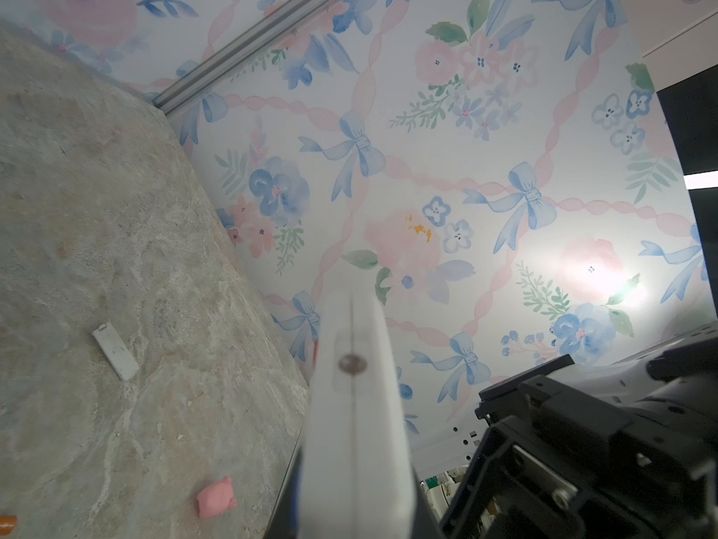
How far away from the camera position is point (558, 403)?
0.437 ft

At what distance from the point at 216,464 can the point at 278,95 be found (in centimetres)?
69.0

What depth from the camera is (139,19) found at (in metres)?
0.505

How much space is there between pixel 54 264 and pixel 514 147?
2.618 feet

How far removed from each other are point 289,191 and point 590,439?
705mm

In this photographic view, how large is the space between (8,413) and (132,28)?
58.0 cm

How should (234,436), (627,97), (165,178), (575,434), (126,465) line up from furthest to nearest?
1. (627,97)
2. (165,178)
3. (234,436)
4. (126,465)
5. (575,434)

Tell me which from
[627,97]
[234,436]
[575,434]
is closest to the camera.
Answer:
[575,434]

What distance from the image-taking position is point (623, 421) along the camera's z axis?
0.385ft

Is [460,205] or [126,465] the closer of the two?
[126,465]

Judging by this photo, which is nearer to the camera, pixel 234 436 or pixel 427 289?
pixel 234 436

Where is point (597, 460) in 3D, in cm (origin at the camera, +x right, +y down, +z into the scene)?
(8.8, 6.6, 11.3)

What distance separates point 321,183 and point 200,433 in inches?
20.82

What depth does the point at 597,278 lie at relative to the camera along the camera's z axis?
717 millimetres

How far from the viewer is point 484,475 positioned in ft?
0.415

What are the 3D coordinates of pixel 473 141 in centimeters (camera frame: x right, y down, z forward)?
(25.2, -26.6, 68.6)

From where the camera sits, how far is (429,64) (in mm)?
673

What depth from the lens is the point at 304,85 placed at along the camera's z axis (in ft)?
2.272

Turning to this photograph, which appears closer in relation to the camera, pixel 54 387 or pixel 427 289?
pixel 54 387

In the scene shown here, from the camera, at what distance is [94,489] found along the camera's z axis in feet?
0.828

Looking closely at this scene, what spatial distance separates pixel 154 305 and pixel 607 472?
473 mm

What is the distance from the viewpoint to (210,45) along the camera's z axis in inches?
24.81

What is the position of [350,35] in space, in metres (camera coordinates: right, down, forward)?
(-0.021, -0.480, 0.673)
